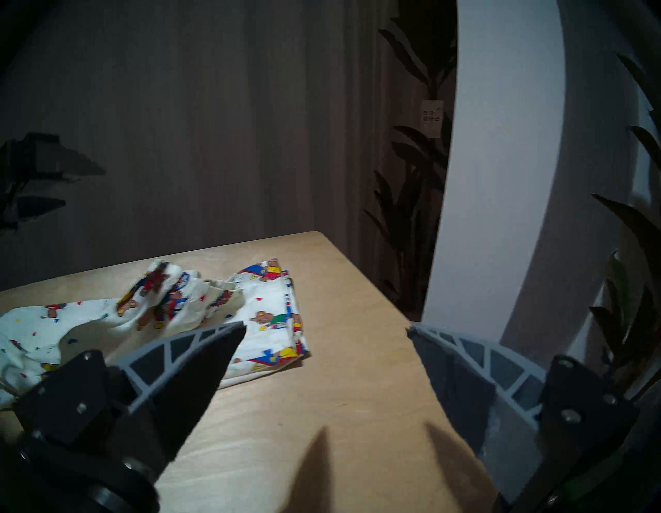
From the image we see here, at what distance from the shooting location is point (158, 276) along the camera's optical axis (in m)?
0.253

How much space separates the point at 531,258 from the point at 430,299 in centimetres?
27.7

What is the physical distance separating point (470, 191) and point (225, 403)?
490 mm

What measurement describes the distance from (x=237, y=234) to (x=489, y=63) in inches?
38.00

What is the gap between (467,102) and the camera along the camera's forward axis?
39.9cm

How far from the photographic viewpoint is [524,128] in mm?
317

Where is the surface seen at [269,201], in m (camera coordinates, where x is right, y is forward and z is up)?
(-0.234, 1.014, 0.217)

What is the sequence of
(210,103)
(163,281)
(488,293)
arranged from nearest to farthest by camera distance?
(163,281) → (488,293) → (210,103)

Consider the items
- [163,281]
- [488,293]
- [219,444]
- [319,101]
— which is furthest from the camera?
[319,101]

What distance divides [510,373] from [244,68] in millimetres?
1047

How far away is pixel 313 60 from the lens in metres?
0.851

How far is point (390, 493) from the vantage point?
0.144 m

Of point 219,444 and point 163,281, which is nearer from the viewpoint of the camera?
point 219,444

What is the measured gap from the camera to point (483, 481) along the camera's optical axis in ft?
0.458

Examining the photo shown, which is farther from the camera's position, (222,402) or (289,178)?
(289,178)

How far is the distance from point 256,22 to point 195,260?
85.6 cm

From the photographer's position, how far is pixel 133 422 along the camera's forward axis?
0.161ft

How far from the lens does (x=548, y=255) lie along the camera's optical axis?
1.148 feet

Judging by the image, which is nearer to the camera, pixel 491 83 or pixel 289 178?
pixel 491 83

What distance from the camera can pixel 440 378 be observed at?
0.085 m

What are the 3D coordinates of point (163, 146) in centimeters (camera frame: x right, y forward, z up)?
(-57.0, 80.0, 37.6)

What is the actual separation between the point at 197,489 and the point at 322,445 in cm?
9.8

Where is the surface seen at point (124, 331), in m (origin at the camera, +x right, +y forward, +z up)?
(-0.196, 0.217, -0.074)
